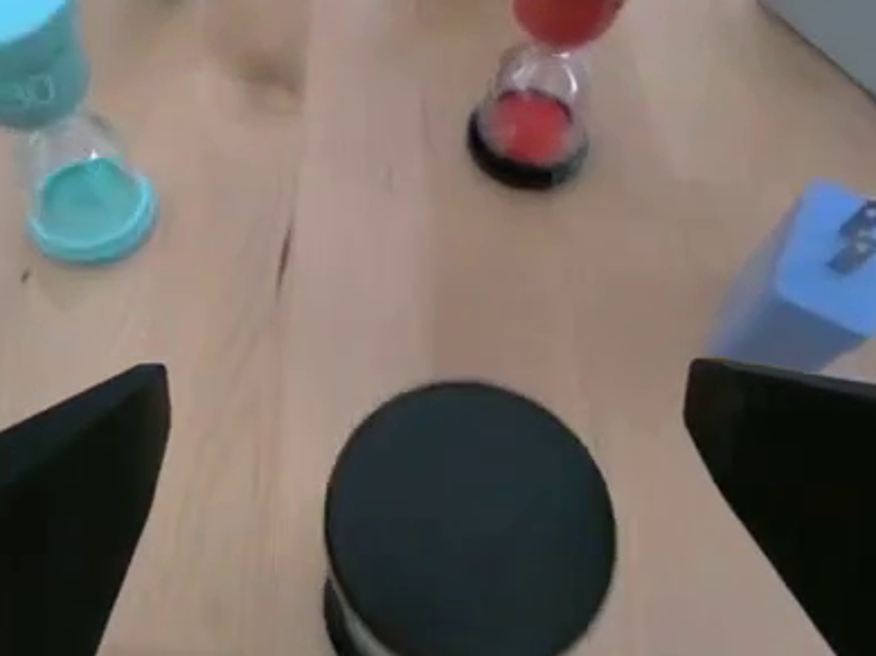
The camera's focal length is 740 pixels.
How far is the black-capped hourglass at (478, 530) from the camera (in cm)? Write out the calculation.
Real span ≈ 4.6 cm
Edges: (325, 530), (615, 530)
Span in pixels = 615 - 325 = 290 px
Depth = focal length · real span / span in pixels = 740 · 4.6 / 290 = 11.7 cm
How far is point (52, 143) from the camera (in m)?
0.223
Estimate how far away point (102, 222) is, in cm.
25.0
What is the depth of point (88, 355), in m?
0.237
